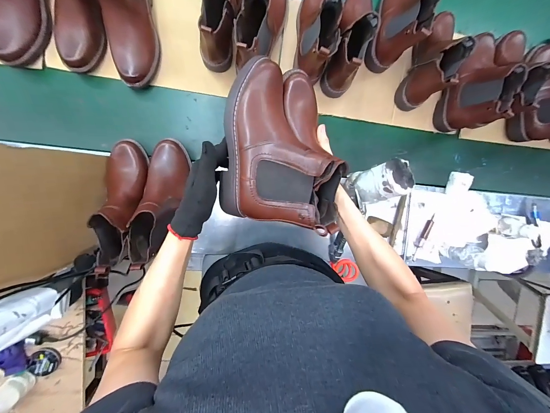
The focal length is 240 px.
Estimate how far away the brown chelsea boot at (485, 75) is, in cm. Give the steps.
Edge pixels: (487, 32), (450, 132)
True span ≈ 26.3 cm
Apparent span = sqrt((487 - 450)^2 + (132 - 32)^2) = 107 px
Depth = focal length * true span / apparent span = 240 * 26.3 / 107 = 59.0 cm
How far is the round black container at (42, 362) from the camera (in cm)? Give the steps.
Edge pixels: (28, 362), (61, 362)
True span ≈ 9.2 cm
Apparent span = 61 - 28 = 33 px
Depth = focal length * true span / apparent span = 240 * 9.2 / 33 = 66.9 cm
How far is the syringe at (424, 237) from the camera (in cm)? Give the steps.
Edge pixels: (435, 215), (411, 257)
True span ≈ 13.5 cm
Apparent span = sqrt((435 - 411)^2 + (257 - 215)^2) = 48 px
Depth = focal length * true span / apparent span = 240 * 13.5 / 48 = 67.5 cm
